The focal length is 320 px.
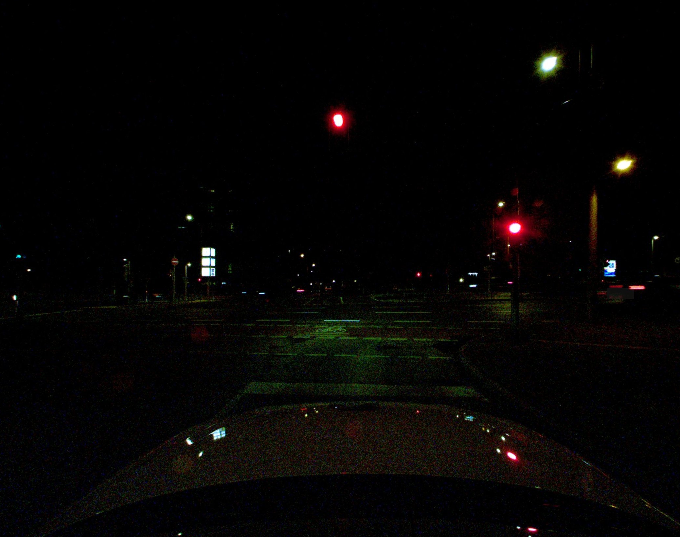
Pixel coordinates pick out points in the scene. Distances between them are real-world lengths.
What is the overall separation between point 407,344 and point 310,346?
96.7 inches

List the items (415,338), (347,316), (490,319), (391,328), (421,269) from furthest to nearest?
(421,269) → (347,316) → (490,319) → (391,328) → (415,338)

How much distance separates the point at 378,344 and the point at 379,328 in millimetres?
2920

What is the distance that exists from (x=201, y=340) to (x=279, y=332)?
7.76 ft

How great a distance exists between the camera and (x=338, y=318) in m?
14.2

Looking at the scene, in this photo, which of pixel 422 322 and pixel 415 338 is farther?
pixel 422 322

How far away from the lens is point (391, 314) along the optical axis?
1563 cm

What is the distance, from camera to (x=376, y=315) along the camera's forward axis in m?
15.4

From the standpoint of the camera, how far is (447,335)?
377 inches

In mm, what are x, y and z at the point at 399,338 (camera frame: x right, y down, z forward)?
(1669, 1965, 8808)

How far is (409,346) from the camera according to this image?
7927 millimetres

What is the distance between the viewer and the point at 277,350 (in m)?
7.40

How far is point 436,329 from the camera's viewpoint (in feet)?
35.2

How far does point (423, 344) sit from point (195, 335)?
22.3ft

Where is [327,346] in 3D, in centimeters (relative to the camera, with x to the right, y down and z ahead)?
(-30, 192, 779)

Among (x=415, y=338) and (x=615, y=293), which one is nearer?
(x=415, y=338)

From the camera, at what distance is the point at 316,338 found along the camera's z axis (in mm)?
8989

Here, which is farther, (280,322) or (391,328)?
(280,322)

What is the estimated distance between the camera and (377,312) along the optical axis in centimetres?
1664

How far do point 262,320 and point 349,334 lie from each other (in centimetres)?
539

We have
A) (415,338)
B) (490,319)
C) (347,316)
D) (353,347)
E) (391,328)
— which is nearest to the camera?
(353,347)

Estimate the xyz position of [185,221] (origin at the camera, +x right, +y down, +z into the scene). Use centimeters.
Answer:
(-2925, -859, 6139)

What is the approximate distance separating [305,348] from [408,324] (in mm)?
5638
